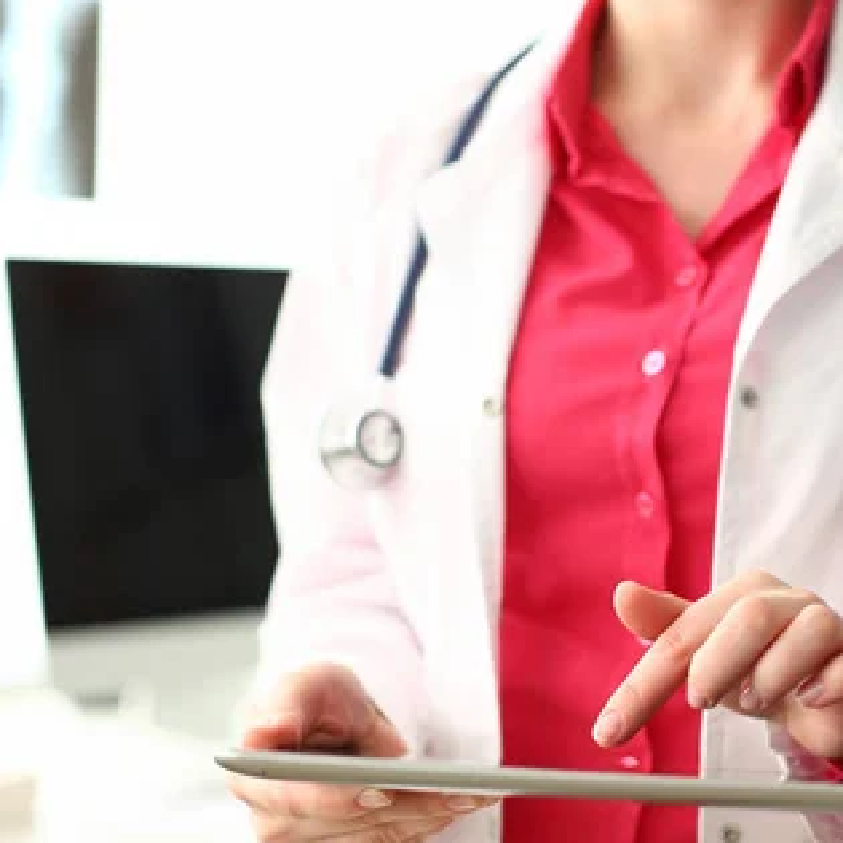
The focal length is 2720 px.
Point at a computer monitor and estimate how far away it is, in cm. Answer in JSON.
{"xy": [108, 448], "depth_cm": 197.8}
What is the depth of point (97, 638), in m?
1.965
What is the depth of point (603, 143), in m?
1.484
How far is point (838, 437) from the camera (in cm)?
139.8
